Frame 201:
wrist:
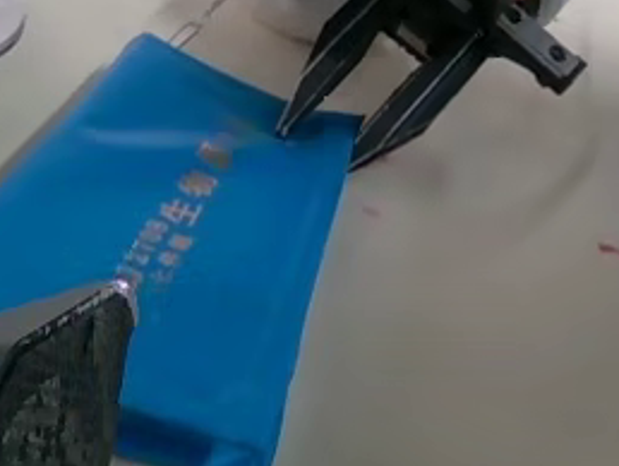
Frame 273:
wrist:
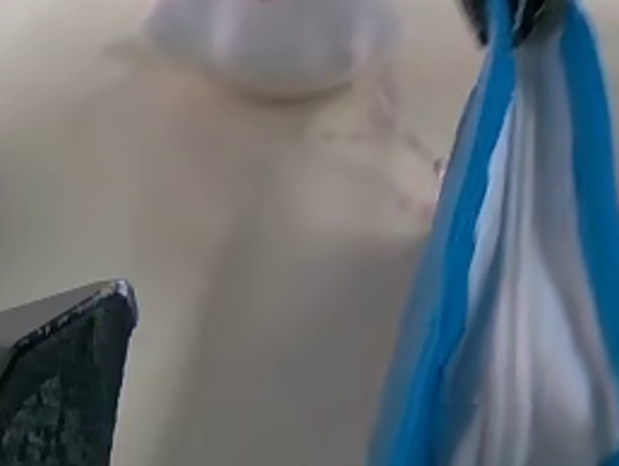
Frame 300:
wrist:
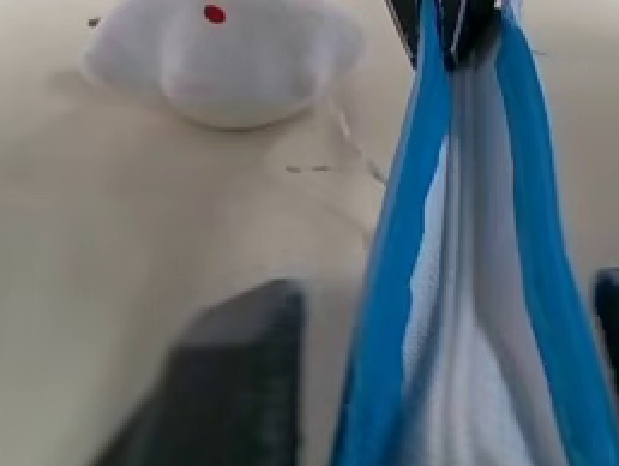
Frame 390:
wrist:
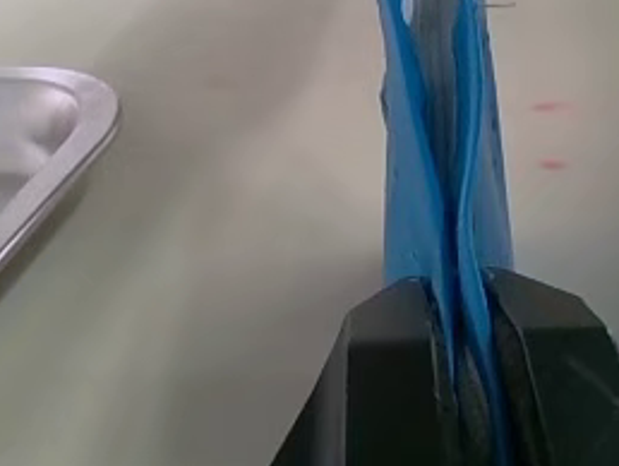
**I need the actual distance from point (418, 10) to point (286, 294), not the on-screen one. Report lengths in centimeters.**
11 cm

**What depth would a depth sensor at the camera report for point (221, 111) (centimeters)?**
32 cm

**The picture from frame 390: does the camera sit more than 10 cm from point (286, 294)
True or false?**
True

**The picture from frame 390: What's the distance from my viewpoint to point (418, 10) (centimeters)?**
13 cm

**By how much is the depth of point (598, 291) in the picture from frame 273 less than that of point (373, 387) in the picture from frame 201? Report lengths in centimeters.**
12 cm

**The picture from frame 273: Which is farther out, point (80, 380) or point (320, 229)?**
Point (320, 229)

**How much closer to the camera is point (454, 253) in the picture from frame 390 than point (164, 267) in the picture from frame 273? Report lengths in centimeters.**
16 cm

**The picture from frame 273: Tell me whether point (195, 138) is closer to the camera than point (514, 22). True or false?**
False

